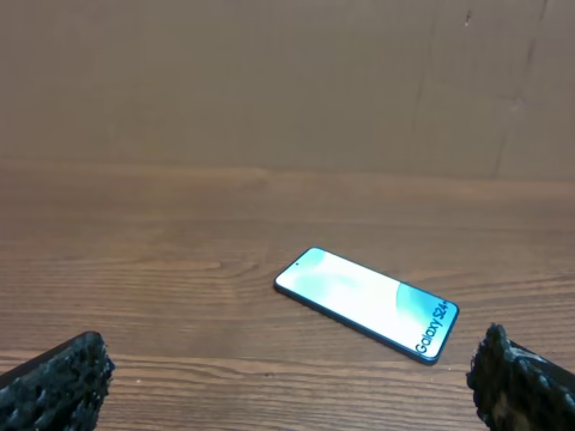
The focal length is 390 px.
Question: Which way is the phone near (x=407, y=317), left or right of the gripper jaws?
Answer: Right, that's it.

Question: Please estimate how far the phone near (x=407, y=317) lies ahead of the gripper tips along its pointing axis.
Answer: 19.2 cm more.

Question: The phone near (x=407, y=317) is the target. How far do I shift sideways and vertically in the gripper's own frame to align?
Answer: It's 9.5 cm right and 15.4 cm down in the gripper's frame.

